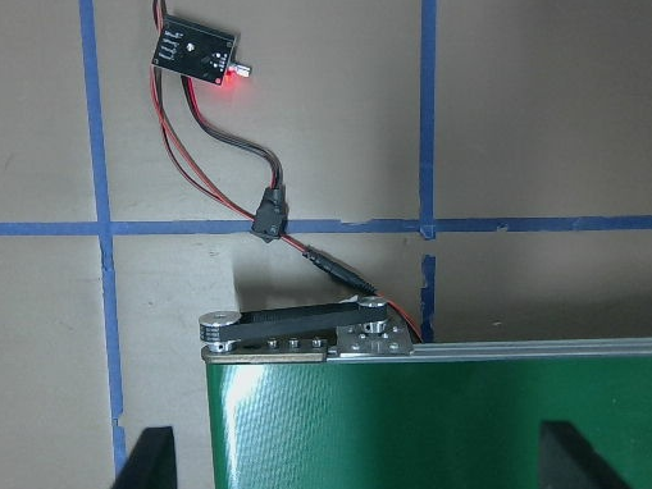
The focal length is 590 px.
quick check: pixel (386,373) or pixel (156,282) closer to cam?
=> pixel (386,373)
quick check: pixel (547,444) or pixel (400,229) closer to cam?
=> pixel (547,444)
depth of pixel (332,342)
Answer in metres.
=> 0.399 m
Tell me how far into the scene pixel (112,291) sits, measured from the camera. Answer in metres.
=> 0.451 m
Estimate how far from the lens pixel (323,213) is. Answer in metres.
=> 0.434 m
how far apart pixel (547,444) and pixel (400,229)
Answer in metres.
=> 0.297 m
Calculate the distance from pixel (323,213) to pixel (112,291). Answer in metres.
=> 0.173 m
